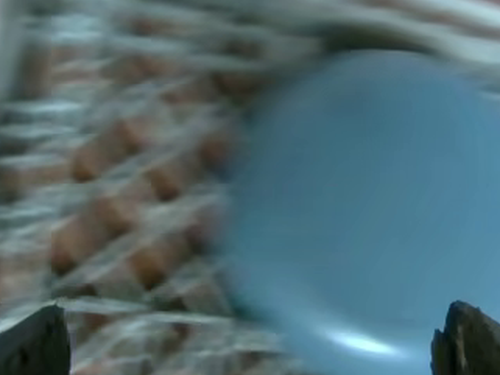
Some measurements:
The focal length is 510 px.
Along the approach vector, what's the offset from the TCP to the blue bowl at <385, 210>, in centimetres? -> 15.2 centimetres.
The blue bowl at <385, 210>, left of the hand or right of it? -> Right.
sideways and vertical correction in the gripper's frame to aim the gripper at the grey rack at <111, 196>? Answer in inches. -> Left: 3.4 inches / down: 3.2 inches.
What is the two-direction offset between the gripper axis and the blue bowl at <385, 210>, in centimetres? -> Right: 7.0 centimetres / down: 5.8 centimetres.
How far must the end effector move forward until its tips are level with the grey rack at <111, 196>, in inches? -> 8.2 inches.
